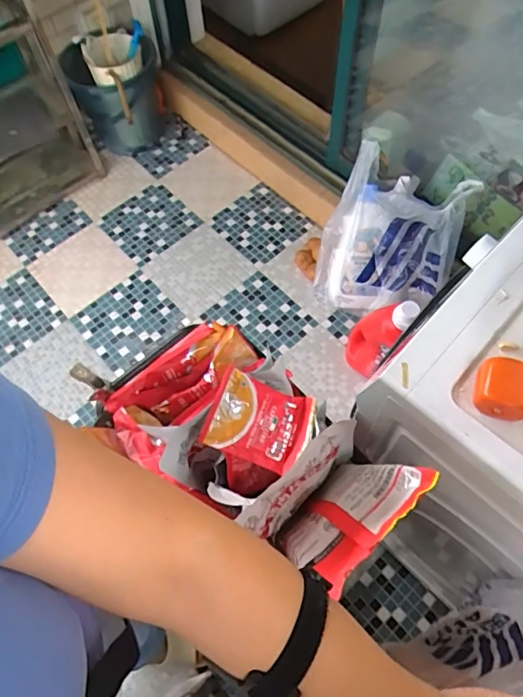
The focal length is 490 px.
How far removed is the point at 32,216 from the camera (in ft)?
6.413

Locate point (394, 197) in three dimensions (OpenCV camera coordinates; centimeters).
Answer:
(37.0, -41.9, 135.6)

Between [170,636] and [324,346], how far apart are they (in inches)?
35.52

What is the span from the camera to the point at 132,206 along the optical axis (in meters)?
1.904

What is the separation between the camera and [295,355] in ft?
5.145

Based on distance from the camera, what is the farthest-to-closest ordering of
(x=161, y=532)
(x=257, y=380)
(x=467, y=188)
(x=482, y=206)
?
(x=482, y=206)
(x=467, y=188)
(x=257, y=380)
(x=161, y=532)

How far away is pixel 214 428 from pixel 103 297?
52.22 inches

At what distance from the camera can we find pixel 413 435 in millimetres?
648

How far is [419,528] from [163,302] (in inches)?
42.21

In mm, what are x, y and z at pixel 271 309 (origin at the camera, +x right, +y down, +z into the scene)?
(32, -133, 1640)

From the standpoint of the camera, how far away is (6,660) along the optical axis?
202 mm

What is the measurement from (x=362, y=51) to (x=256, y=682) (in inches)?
62.92

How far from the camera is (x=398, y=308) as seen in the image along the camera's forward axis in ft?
3.978

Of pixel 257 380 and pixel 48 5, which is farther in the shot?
pixel 48 5

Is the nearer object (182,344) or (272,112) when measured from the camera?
(182,344)

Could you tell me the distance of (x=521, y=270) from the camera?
2.128 ft

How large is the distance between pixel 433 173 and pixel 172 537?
1.369m

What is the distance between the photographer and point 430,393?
1.890 feet

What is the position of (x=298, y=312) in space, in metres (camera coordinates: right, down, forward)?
(0.124, -0.120, 1.615)

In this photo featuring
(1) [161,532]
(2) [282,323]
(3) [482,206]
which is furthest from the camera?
(2) [282,323]

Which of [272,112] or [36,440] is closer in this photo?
[36,440]

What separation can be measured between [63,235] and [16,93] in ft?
1.683

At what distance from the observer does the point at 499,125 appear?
1.222 m
